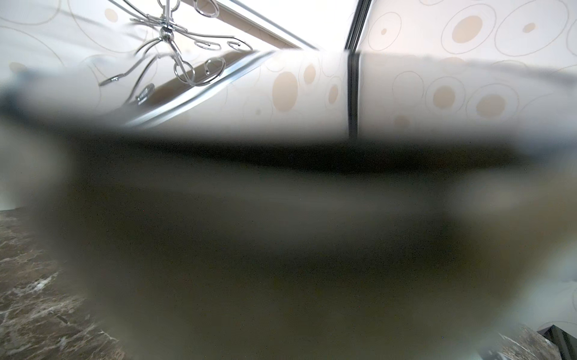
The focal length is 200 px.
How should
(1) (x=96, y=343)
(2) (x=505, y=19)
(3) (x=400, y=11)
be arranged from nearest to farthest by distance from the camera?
(1) (x=96, y=343) → (2) (x=505, y=19) → (3) (x=400, y=11)

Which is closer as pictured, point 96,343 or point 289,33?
point 96,343

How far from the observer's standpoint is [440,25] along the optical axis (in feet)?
1.790

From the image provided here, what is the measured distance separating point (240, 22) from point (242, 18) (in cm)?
1.6

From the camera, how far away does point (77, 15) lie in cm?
31.9

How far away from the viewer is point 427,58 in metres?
0.572

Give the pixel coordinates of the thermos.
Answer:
(280, 237)

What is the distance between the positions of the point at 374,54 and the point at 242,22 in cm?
44.0

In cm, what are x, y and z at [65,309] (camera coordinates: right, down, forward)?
(-25.0, 13.8, 22.8)

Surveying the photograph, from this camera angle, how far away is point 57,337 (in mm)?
206

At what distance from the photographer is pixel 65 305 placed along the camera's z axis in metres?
0.230

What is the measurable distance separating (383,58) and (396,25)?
10.3cm

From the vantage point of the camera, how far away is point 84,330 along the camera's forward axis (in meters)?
0.216

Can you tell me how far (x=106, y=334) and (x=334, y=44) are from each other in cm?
83.2

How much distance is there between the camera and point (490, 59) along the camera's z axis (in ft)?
1.575

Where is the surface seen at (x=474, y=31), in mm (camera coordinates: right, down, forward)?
(466, -344, 498)

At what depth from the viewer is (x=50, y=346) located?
0.199 m
